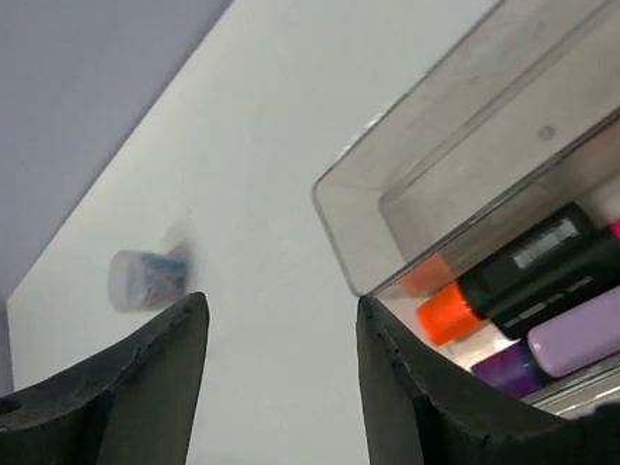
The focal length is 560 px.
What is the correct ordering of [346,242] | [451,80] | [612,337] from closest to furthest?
[612,337] → [451,80] → [346,242]

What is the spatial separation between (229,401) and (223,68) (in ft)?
0.981

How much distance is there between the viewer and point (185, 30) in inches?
21.00

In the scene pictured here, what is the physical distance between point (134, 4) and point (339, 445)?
0.405 m

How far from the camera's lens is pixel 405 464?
0.077 m

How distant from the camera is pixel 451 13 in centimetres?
34.4

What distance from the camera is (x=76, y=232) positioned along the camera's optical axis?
741mm

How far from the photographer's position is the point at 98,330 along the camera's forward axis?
0.671 meters

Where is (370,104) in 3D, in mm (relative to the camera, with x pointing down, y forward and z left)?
(-88, 386, -41)

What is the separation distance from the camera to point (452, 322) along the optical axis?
12.09 inches

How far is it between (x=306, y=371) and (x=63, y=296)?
0.484 m

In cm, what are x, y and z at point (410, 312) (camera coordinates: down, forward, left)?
(4.7, 32.9, -5.9)

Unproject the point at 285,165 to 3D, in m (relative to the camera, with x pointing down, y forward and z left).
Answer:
(-0.053, 0.446, 0.020)

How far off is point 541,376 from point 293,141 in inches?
9.97

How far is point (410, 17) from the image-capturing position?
0.366m

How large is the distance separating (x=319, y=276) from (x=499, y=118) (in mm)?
167

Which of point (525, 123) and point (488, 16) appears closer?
point (488, 16)

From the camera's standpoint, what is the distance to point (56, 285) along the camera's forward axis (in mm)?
780

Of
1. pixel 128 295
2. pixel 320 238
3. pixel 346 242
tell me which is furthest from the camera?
pixel 128 295

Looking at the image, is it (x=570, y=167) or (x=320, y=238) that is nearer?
(x=570, y=167)

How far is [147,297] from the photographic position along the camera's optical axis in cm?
51.0

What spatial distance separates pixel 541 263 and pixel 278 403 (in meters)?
0.238
